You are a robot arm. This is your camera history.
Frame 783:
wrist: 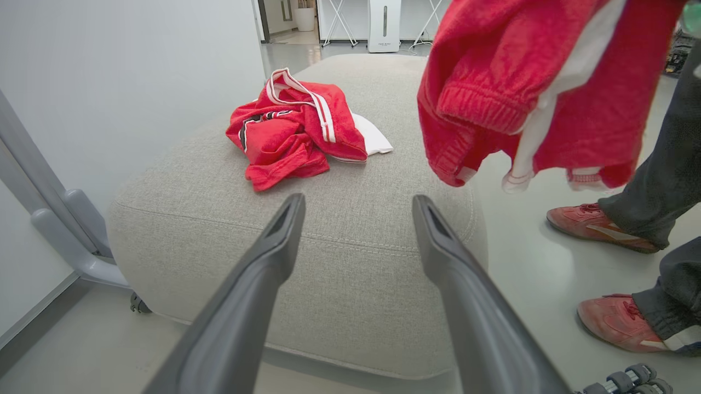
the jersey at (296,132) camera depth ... 14.4 in
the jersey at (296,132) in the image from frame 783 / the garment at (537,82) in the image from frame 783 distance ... 11.5 in
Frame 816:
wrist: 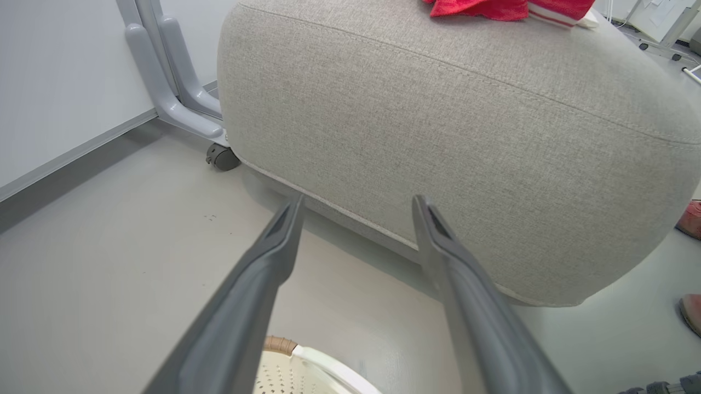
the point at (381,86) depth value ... 10.0 in
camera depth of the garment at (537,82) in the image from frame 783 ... 4.7 in
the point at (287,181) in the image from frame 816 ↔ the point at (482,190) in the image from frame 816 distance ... 10.1 in
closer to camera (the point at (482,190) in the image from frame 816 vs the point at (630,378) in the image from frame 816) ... the point at (482,190) in the image from frame 816
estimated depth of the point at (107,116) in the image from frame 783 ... 24.1 in
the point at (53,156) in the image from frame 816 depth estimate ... 16.6 in
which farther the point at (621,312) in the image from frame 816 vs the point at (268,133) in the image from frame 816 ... the point at (621,312) in the image from frame 816
